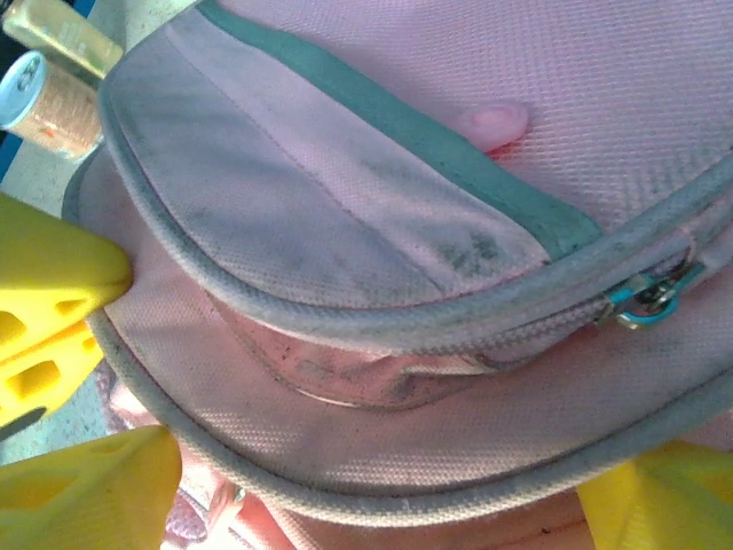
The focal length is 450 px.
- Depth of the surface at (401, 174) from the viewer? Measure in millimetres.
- about 91 mm
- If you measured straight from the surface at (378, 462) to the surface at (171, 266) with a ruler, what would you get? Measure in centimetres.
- about 7.0 cm
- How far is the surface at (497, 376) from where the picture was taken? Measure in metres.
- about 0.083 m
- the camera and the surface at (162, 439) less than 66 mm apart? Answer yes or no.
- no
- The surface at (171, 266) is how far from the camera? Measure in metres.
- about 0.111 m
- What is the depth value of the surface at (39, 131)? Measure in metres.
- about 0.396 m
